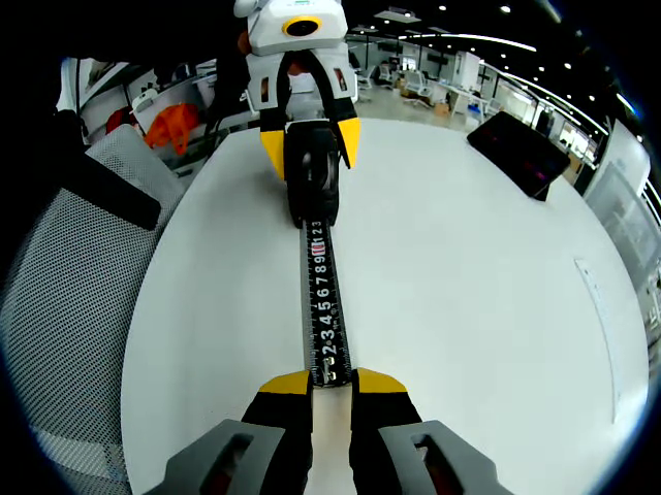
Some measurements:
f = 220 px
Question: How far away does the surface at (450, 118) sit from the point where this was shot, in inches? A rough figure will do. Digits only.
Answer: 110

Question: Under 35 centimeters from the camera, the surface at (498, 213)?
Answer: Yes.

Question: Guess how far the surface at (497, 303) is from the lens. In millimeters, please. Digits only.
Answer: 152

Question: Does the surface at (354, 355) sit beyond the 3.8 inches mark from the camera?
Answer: Yes.

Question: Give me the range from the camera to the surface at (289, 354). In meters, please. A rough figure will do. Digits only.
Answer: 0.14

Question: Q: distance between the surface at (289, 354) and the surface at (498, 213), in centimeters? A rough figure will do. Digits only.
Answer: 29

